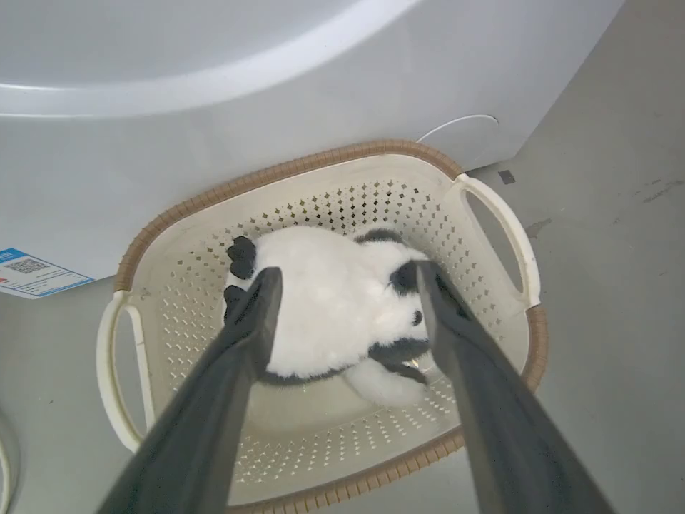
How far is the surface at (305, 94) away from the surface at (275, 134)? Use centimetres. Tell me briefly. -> About 4.3 centimetres apart.
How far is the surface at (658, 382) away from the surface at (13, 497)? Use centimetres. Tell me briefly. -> About 71.2 centimetres apart.
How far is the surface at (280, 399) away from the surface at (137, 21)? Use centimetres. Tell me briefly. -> About 34.4 centimetres apart.
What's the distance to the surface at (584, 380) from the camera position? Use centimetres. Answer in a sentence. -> I'd estimate 37.4 centimetres.
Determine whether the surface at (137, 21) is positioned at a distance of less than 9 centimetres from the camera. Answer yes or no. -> no
